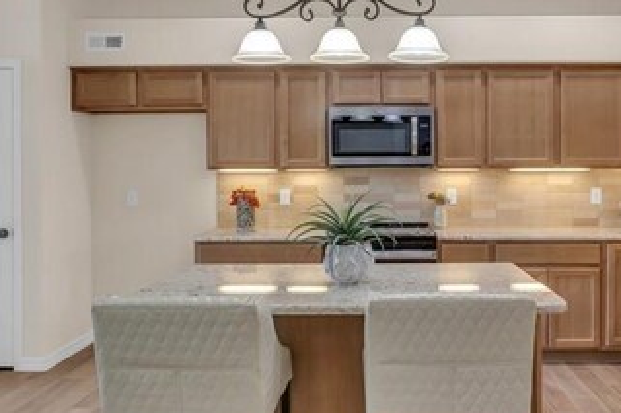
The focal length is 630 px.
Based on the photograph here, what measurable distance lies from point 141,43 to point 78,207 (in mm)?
1356

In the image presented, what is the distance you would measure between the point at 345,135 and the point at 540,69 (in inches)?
61.0

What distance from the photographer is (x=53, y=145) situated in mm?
4674

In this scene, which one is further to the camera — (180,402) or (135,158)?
(135,158)

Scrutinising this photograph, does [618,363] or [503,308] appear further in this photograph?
[618,363]

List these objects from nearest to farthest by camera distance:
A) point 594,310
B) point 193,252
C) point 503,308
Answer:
point 503,308, point 594,310, point 193,252

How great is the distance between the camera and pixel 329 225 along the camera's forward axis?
2.59 meters

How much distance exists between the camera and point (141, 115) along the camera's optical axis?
17.1 ft

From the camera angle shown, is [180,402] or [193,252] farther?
[193,252]

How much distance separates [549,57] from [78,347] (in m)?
4.17

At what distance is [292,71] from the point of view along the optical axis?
187 inches

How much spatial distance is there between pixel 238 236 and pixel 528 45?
2562 mm

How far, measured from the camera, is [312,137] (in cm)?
478

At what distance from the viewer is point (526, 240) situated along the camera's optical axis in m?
4.30

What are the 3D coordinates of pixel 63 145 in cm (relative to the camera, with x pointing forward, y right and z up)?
(482, -180, 46)

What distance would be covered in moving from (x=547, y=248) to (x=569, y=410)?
1.15 meters

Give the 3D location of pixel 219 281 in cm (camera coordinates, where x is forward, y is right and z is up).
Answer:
(279, -38, -32)

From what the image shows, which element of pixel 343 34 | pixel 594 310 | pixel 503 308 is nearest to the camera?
pixel 503 308

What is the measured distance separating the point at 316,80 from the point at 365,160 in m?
0.72

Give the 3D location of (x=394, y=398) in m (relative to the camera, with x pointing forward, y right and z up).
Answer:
(2.07, 0.28, -0.62)

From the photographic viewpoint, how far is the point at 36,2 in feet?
14.6

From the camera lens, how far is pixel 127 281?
17.5 ft

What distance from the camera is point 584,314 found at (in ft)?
14.1
